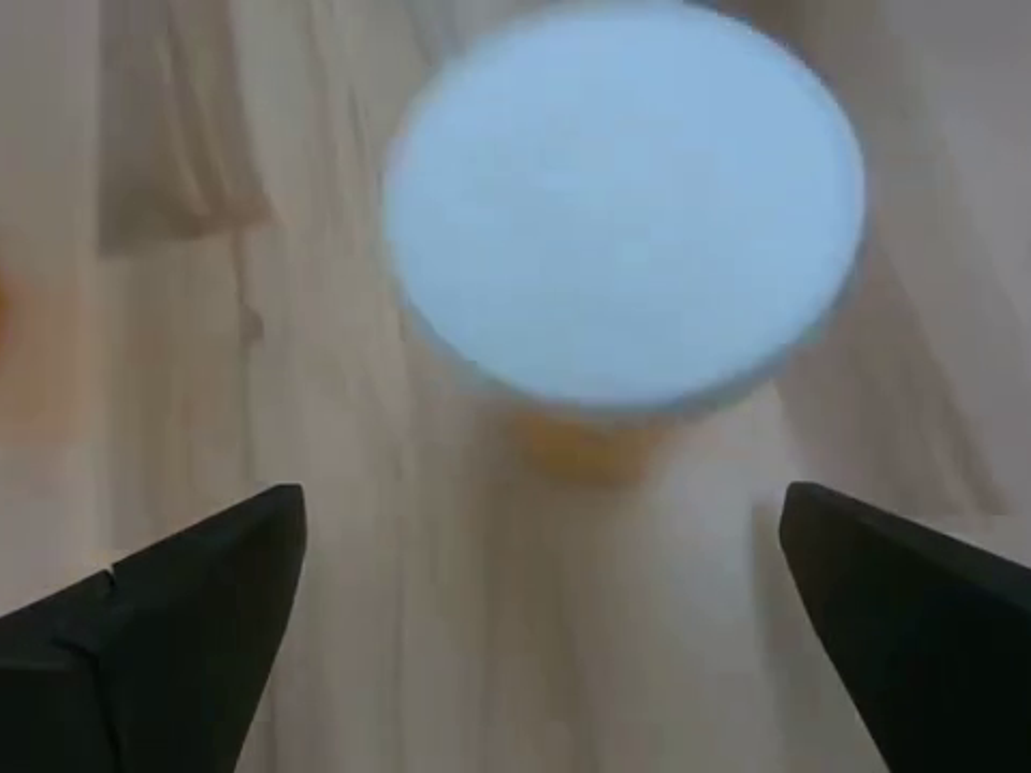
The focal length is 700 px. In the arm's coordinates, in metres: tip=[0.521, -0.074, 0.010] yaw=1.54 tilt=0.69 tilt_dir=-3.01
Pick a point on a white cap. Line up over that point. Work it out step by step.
White cap: pixel (626, 205)
Going straight down, the gripper lands at: (551, 524)
Offset right in the picture ~ 0.010 m
Offset up in the picture ~ 0.023 m
Picture right, in the arm's axes = (cos(yaw), sin(yaw)) = (cos(1.54), sin(1.54)) = (0.031, 1.000)
Picture up, in the arm's axes = (-sin(yaw), cos(yaw)) = (-1.000, 0.031)
Move = offset right * picture right + offset up * picture up = 0.010 * (0.031, 1.000) + 0.023 * (-1.000, 0.031) = (-0.023, 0.011) m
New position = tip + move = (0.521, -0.074) + (-0.023, 0.011) = (0.498, -0.063) m
Length of the move = sqrt((-0.023)**2 + 0.011**2) = 0.025 m
Lined up already (within 0.02 m)? 0.025 >= 0.02, so no
